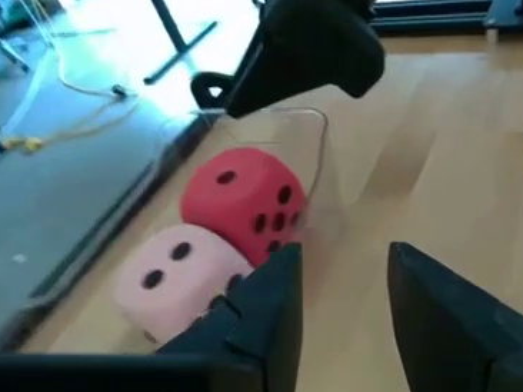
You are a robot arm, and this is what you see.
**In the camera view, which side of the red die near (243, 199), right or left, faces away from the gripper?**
Left.

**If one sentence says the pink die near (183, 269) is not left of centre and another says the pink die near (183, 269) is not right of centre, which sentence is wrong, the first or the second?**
The first.

